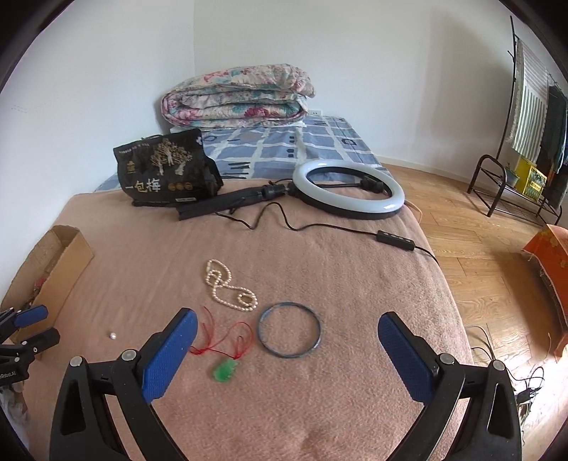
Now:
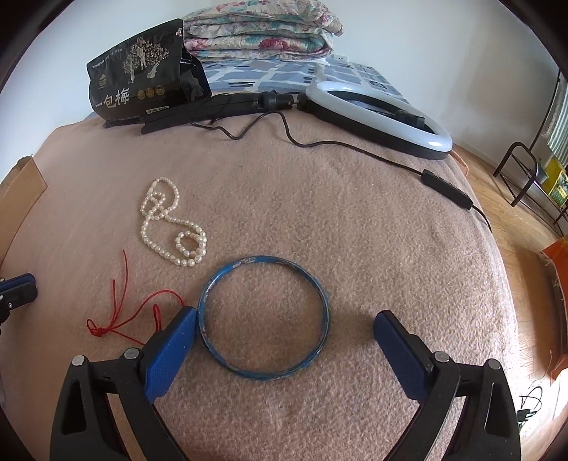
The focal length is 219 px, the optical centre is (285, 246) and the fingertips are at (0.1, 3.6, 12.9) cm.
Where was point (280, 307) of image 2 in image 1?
[299, 324]
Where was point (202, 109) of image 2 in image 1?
[224, 204]
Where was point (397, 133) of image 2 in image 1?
[358, 208]
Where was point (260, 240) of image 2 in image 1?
[284, 294]
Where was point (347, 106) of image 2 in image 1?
[322, 192]
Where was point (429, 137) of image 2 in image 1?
[384, 202]
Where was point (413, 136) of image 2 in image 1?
[370, 206]
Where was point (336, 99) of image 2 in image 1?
[313, 187]
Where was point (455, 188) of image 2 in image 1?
[400, 238]
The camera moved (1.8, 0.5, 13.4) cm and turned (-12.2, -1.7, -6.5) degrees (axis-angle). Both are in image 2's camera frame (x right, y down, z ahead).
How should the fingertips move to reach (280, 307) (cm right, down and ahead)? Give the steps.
Match in image 1: (299, 324)
Lens distortion: too large to triangulate
Depth: about 11.3 cm
Right of the camera: about -0.3 cm
Down from the camera: about 3.3 cm
From the fingertips = (right, down, depth) - fingertips = (-0.3, 3.3, 11.3) - (0.1, 3.6, 12.9) = (-0.4, -0.3, -1.6) cm
If I closed now, would that point be between the fingertips? yes
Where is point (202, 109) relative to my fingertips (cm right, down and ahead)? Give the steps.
Match in image 1: (224, 204)
Lens distortion: too large to triangulate
Depth: about 22.3 cm
Right of the camera: about -10.5 cm
Down from the camera: about -17.4 cm
From the fingertips = (right, down, depth) - fingertips = (-10.5, -17.4, 22.3) - (0.1, 3.6, 12.9) = (-10.6, -21.0, 9.4) cm
If I closed now, would that point be between the fingertips? no
